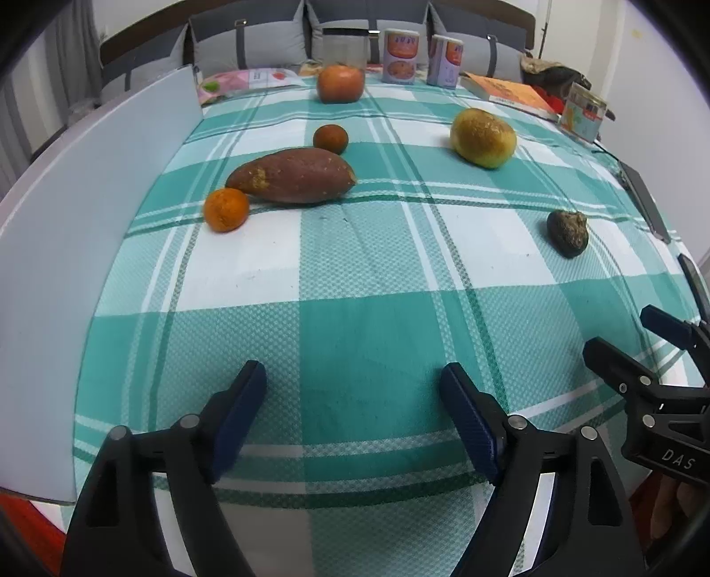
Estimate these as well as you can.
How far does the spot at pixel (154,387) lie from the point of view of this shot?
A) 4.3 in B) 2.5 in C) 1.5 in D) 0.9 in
A

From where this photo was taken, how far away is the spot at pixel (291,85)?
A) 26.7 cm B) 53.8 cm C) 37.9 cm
C

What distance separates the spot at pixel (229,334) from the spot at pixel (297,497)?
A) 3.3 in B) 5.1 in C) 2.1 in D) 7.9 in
A

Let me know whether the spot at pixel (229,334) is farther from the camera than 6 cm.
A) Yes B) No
A

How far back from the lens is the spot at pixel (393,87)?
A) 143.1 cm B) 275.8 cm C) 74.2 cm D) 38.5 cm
D

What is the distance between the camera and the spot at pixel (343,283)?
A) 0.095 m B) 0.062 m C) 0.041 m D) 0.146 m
D

